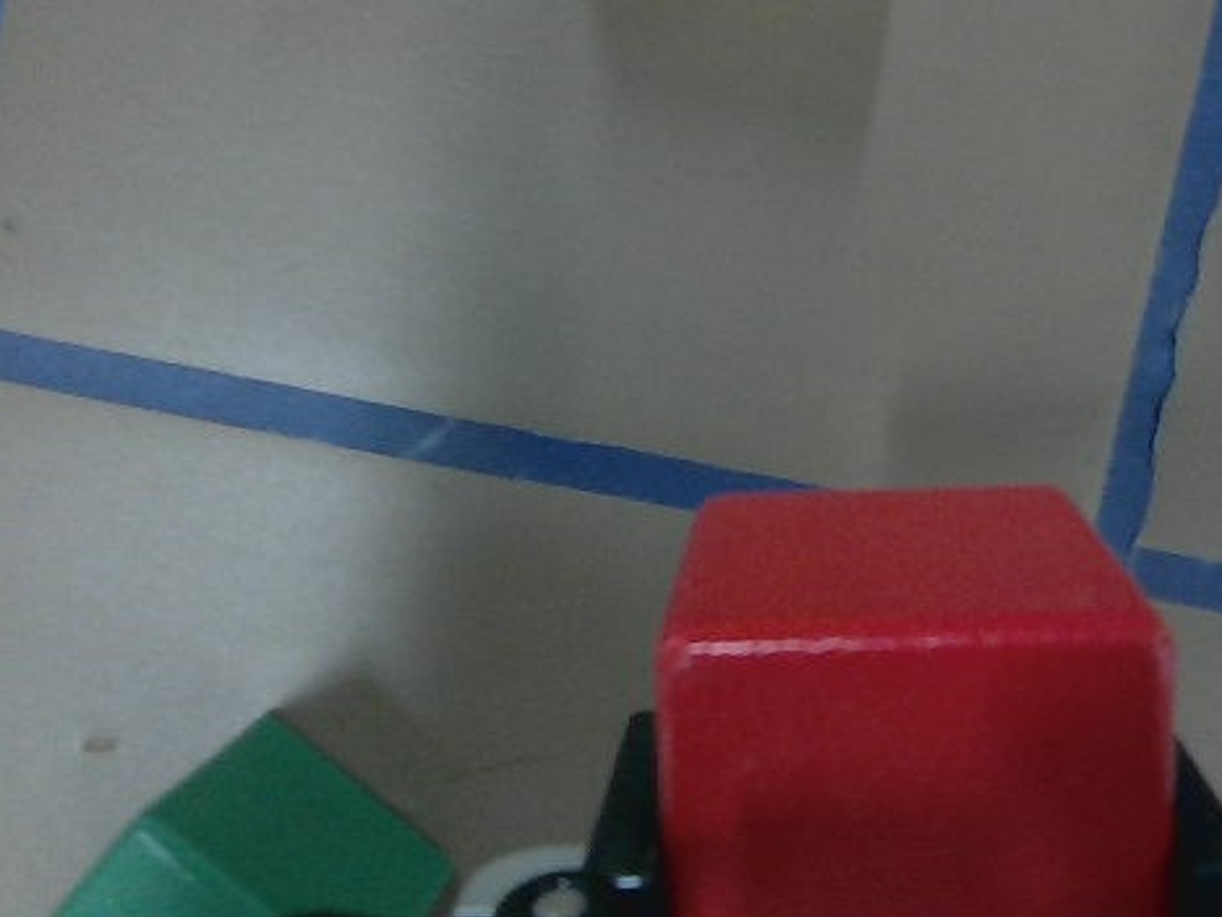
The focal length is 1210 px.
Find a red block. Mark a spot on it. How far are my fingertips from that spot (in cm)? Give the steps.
Where the fingertips would meet: at (889, 773), depth ≈ 16.0 cm
Red block: at (912, 685), depth ≈ 11.8 cm
Ahead = object depth − fingertip depth = 11.8 − 16.0 = -4.2 cm
Right of the fingertips ≈ -0.1 cm
Down from the fingertips ≈ -2.4 cm
Straight-line distance = √(ahead² + right² + down²) = √((-4.2)² + (-0.1)² + (-2.4)²) = 4.8 cm
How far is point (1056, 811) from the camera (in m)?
0.120
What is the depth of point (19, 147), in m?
0.237
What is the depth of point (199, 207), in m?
0.238
